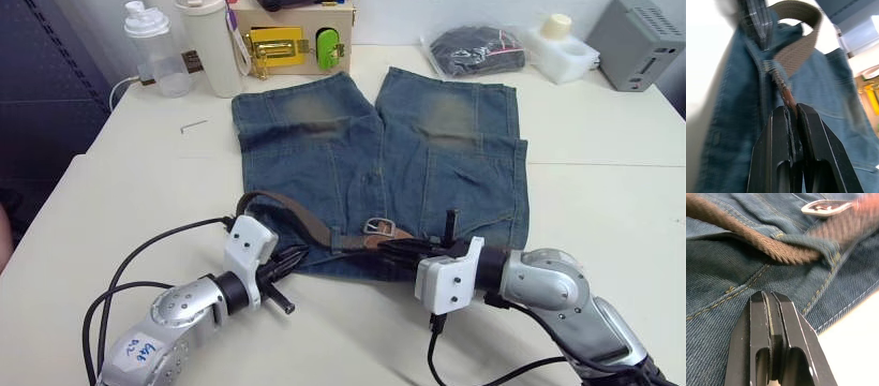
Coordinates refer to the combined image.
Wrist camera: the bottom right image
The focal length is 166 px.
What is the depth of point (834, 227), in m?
0.123
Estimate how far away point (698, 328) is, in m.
0.084
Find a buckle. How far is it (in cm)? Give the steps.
Pixel: (823, 207)
Endpoints: (801, 208), (847, 208)
Apparent size = 847 - 801 = 46 px
Actual size: about 4.2 cm
Distance from the camera = focal length * actual size / apparent size = 166 * 4.2 / 46 = 15.2 cm
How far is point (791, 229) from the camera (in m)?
0.138
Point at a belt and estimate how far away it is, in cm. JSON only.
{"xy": [786, 255], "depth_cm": 10.9}
